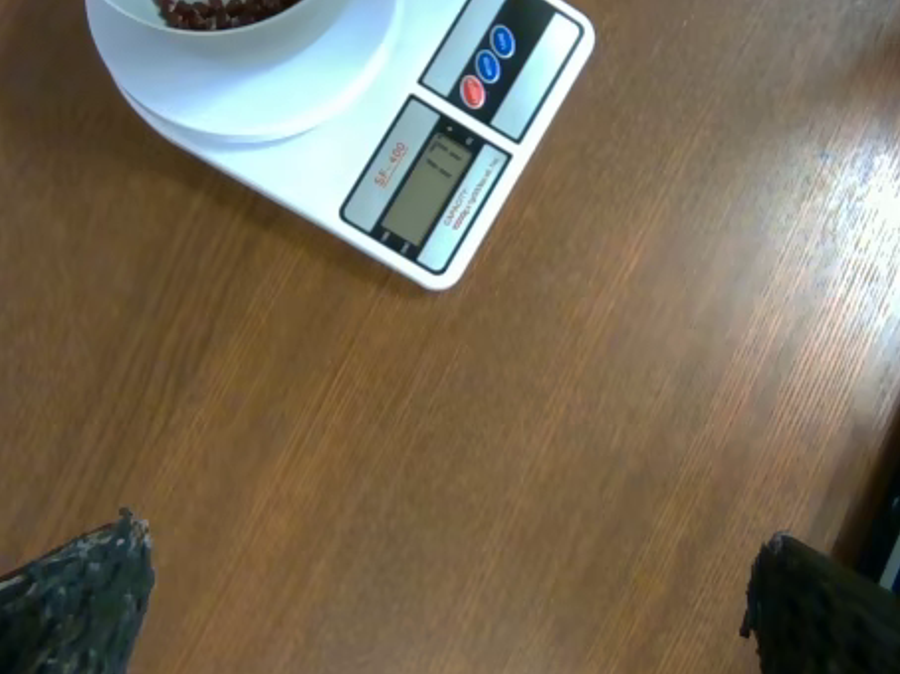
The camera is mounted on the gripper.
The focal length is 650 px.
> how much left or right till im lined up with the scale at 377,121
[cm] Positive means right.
-3.8
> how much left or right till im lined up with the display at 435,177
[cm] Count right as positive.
-1.2
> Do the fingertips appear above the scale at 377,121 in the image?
no
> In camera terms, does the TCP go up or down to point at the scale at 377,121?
up
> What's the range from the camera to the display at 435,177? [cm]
29.9
